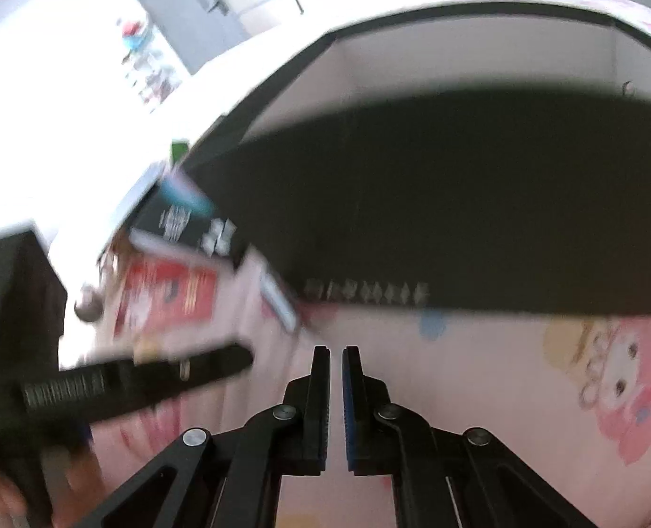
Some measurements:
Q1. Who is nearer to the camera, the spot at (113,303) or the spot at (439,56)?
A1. the spot at (439,56)

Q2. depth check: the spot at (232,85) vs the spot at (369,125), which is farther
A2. the spot at (232,85)

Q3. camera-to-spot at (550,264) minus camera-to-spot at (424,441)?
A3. 29 mm

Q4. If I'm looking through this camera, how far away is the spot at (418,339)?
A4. 148 mm

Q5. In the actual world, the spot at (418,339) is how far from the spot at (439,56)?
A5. 248 mm

